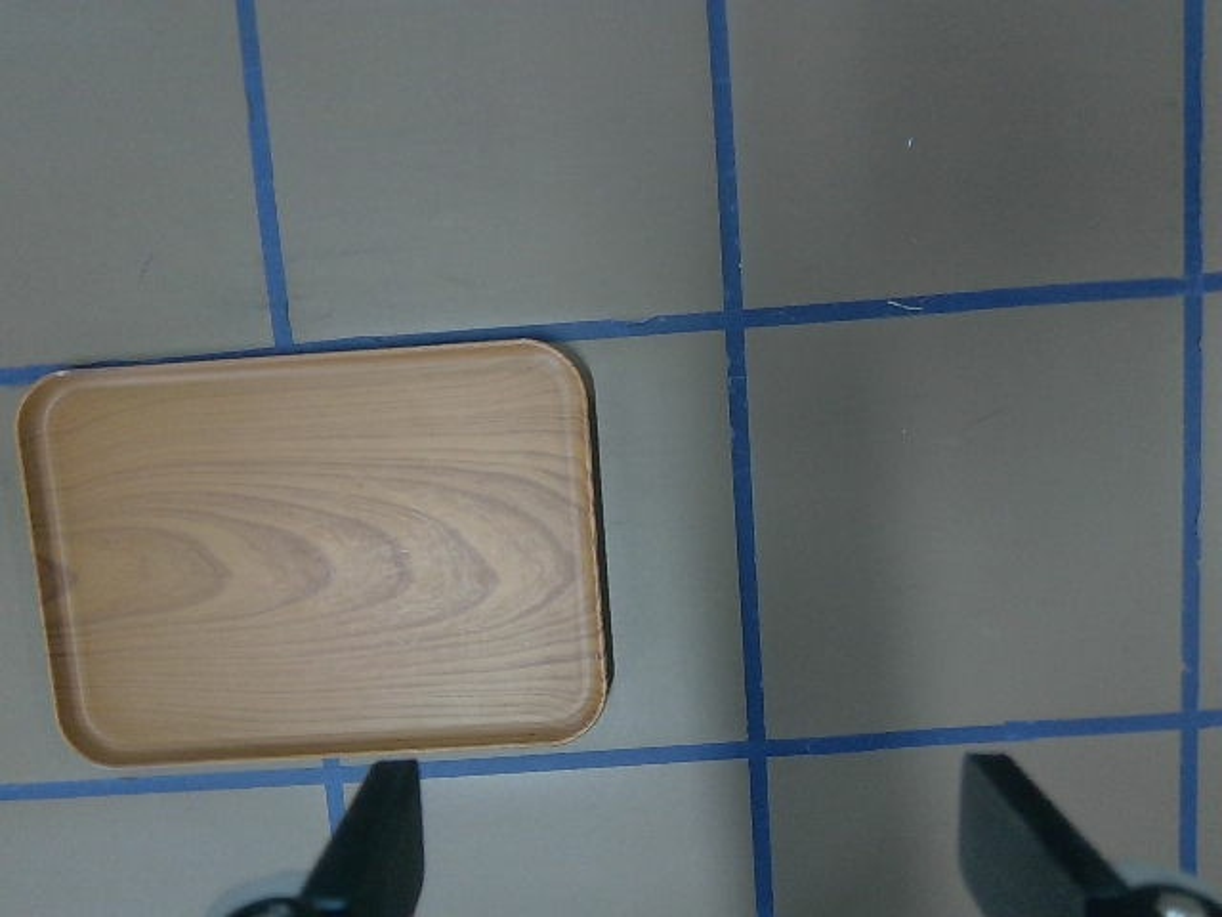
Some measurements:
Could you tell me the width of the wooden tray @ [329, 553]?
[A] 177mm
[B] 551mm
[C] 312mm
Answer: C
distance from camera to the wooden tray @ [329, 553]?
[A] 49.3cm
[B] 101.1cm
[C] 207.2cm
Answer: A
